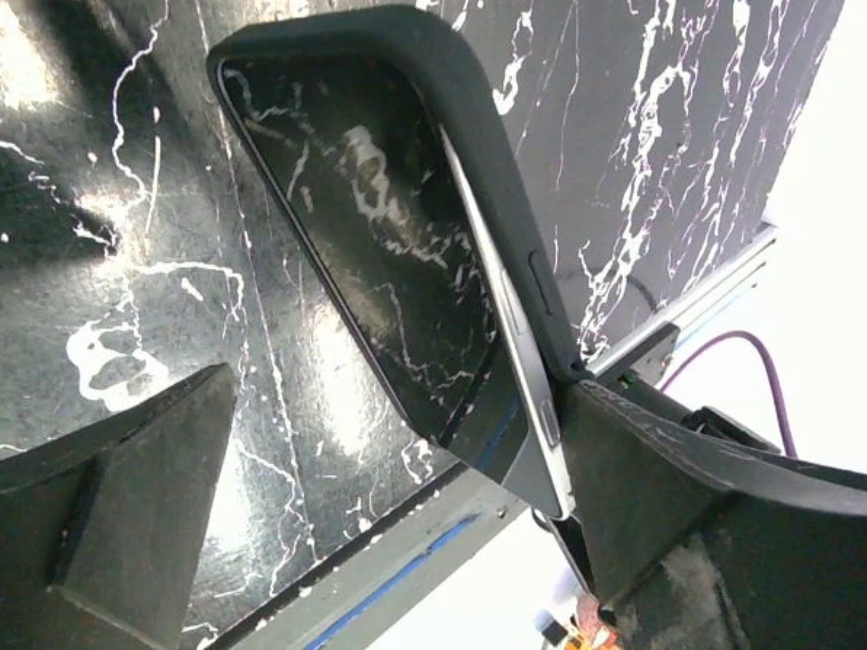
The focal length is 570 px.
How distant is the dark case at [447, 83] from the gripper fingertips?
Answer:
~8.4 cm.
